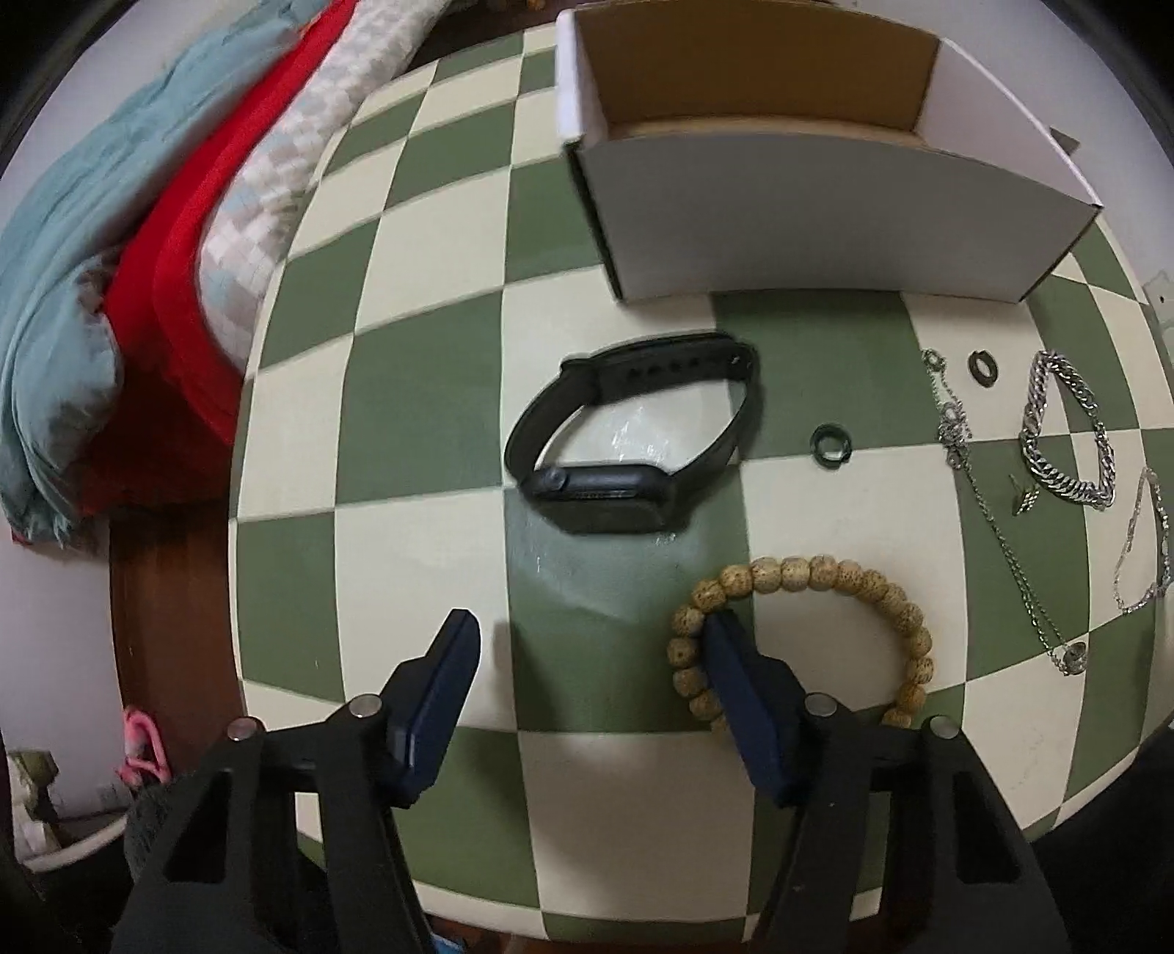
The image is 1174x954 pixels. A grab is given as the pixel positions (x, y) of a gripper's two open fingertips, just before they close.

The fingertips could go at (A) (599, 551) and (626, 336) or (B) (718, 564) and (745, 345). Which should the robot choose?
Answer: A

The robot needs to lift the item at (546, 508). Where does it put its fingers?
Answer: [[639, 332], [655, 549]]

